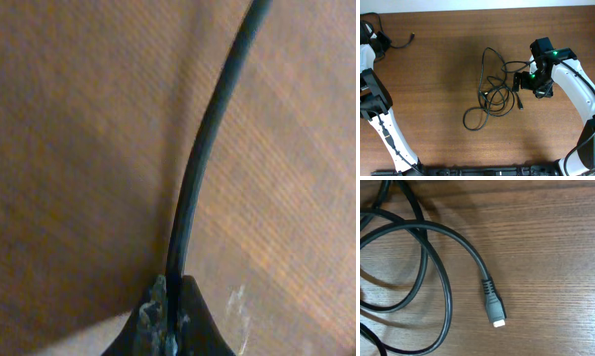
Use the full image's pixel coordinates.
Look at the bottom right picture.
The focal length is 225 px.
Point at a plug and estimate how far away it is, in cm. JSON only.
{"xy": [494, 309], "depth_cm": 18.2}
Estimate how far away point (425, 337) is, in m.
0.235
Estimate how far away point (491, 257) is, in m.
0.176
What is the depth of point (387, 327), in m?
0.241
